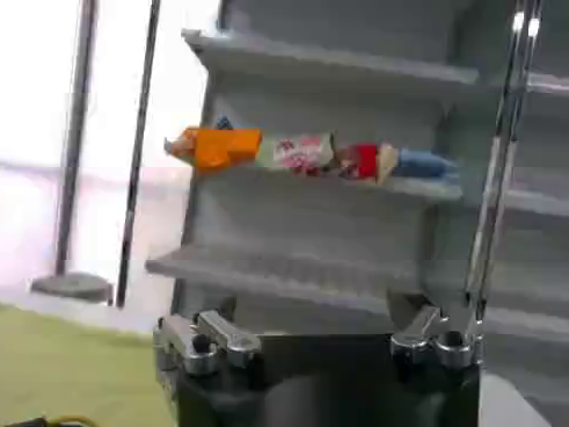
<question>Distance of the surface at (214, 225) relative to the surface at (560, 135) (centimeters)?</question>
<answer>134.8 cm</answer>
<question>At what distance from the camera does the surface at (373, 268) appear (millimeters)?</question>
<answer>1455 mm</answer>
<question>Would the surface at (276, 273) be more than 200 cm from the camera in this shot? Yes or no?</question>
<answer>No</answer>
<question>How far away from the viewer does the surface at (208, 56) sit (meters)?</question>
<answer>1.290 m</answer>
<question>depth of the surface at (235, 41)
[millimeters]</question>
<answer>1147 mm</answer>
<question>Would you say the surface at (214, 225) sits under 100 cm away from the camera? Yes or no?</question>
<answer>No</answer>
